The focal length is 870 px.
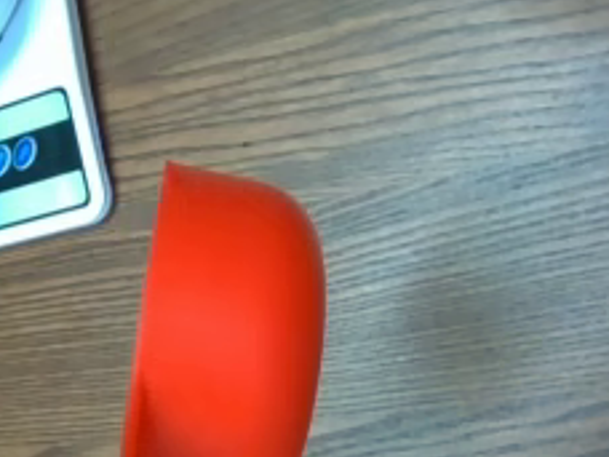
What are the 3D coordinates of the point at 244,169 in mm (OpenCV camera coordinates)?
(-27, -25, 377)

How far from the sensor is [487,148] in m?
0.35

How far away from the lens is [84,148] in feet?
1.24

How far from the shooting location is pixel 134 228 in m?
0.39

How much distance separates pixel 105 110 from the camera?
0.40 m

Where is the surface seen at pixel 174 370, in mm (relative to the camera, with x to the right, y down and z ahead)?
(-18, 20, 119)

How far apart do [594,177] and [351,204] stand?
0.295 feet

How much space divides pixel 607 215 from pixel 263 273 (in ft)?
0.80

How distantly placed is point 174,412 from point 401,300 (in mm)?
243

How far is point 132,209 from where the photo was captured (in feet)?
1.28

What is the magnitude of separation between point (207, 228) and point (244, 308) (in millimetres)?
14

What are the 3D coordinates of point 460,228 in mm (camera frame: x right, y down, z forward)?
(58, 0, 353)

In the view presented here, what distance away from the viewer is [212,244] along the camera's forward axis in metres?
0.13

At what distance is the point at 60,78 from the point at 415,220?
16.7 cm

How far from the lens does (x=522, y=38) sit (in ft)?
1.16

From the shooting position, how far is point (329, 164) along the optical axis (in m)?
0.37

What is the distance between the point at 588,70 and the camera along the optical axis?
1.135 ft

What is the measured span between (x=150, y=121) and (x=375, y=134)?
10.1 centimetres
